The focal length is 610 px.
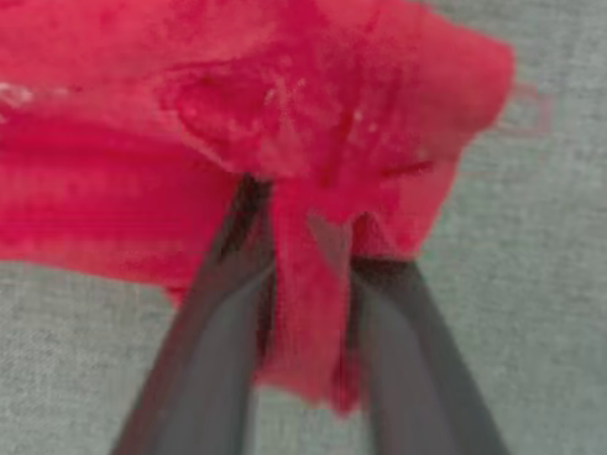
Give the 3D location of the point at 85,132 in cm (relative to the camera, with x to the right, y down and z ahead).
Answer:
(-3.8, -1.7, 10.4)

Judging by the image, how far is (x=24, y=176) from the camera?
4.20 inches

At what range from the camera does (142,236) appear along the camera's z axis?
0.111 metres

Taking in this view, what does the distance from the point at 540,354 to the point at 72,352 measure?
0.312 feet

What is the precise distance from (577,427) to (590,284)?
0.032 meters

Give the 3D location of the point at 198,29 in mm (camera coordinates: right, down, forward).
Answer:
(-16, -31, 91)

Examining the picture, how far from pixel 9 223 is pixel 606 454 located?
0.428 ft

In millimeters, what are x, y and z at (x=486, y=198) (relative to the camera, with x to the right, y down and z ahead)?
(36, -6, 120)

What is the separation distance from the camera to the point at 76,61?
3.76 inches

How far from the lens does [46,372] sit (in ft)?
0.417

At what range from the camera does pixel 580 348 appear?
0.424 ft

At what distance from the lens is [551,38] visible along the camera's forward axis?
11.2 centimetres

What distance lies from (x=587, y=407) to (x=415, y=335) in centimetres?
7.9

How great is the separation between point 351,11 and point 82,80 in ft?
0.151

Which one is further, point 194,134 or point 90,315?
point 90,315

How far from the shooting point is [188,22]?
0.297 feet

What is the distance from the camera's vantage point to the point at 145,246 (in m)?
0.112

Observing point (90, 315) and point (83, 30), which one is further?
point (90, 315)

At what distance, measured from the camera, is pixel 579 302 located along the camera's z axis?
0.126m
